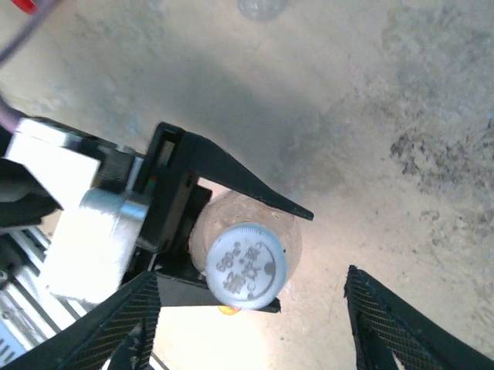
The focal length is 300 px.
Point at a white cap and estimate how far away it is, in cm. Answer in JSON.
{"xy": [245, 264], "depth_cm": 10.6}
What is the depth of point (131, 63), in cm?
39.9
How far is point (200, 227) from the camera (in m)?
0.181
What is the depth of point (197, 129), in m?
0.385
